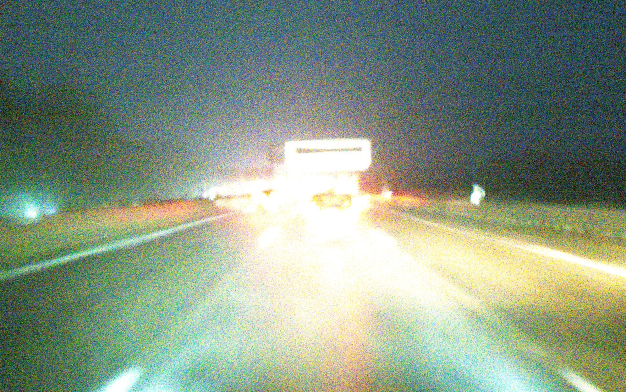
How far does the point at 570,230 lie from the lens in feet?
70.3

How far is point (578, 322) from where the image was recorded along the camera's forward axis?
691 cm

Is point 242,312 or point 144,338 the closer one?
point 144,338

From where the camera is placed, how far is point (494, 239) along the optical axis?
19.6m

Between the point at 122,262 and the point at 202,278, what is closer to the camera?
the point at 202,278

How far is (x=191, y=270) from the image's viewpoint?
11030mm

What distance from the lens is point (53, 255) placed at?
12.3 metres

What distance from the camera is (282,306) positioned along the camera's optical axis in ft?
24.8

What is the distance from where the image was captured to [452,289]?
9125mm

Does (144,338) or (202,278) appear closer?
(144,338)

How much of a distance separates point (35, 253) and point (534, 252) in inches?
488

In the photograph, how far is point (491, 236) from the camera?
20390 millimetres

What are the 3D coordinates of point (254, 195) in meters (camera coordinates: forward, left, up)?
(32.90, 3.36, 0.02)

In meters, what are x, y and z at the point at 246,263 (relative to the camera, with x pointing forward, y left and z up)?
(11.94, 1.39, -1.34)

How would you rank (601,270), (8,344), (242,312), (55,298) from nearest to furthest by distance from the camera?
(8,344)
(242,312)
(55,298)
(601,270)

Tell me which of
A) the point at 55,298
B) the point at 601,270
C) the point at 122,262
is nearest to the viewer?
the point at 55,298

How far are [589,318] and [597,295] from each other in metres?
1.59

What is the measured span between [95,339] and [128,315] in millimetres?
1239

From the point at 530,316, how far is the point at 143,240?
13.2m

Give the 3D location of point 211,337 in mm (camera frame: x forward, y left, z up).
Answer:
(6017, 1057, -1403)

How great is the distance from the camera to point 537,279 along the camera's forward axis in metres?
10.1

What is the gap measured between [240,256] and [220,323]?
6710mm

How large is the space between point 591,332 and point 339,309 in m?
3.02
